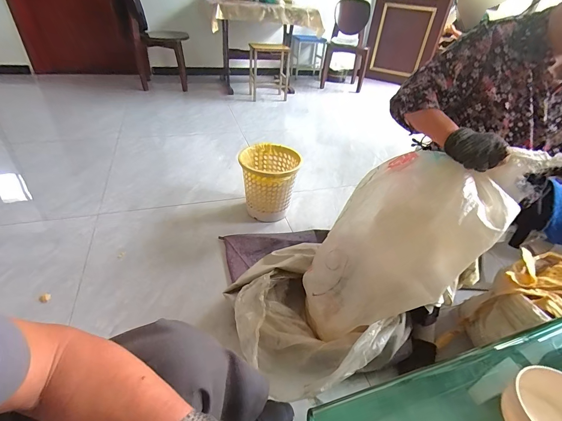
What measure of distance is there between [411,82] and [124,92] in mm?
1937

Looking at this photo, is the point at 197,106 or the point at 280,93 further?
the point at 280,93

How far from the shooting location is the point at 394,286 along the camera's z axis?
26.30 inches

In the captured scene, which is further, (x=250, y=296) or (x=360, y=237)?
(x=250, y=296)

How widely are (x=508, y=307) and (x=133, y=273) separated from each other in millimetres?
1149

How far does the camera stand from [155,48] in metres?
2.135

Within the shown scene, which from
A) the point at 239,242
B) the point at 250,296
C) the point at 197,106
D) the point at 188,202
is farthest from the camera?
the point at 197,106

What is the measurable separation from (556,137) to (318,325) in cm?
79.0

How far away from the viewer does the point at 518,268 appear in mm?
829

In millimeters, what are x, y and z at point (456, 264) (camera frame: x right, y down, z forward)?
(349, 108, 593)

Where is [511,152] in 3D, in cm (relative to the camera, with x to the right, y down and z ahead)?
(48.8, -12.2, 63.0)

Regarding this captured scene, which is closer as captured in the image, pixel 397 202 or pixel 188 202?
pixel 397 202

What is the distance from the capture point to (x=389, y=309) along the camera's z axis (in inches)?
26.34

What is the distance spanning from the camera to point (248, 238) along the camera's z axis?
3.968 ft

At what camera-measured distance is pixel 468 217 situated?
59.6cm

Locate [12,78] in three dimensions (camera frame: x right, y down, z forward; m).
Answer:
(-1.873, -0.919, 2.080)

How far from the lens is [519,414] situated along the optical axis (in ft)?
1.216

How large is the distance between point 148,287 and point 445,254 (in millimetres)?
888

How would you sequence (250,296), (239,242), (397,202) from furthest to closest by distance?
(239,242)
(250,296)
(397,202)

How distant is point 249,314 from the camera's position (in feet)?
2.731

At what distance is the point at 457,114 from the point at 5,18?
2739 millimetres

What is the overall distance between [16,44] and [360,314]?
2.615 metres

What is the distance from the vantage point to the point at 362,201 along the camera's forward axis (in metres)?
0.754
